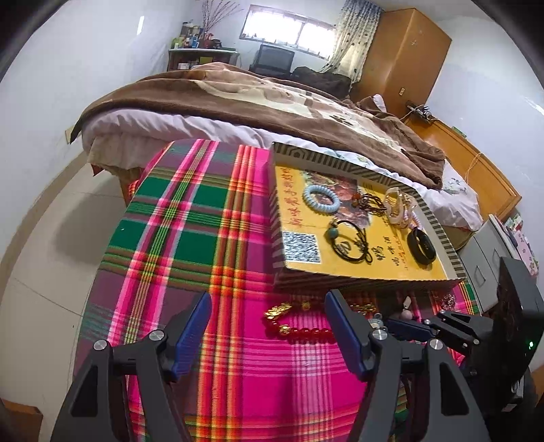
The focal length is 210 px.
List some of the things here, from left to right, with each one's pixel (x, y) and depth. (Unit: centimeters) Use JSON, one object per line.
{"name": "bed", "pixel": [122, 131], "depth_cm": 40.3}
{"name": "brown blanket", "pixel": [228, 93], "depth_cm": 65.5}
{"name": "red bead bracelet", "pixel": [293, 335], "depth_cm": 15.6}
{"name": "light blue coil bracelet", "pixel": [310, 201], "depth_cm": 26.3}
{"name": "black cord bracelet", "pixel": [332, 232], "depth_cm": 22.9}
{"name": "black wristband", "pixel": [420, 246], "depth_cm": 28.6}

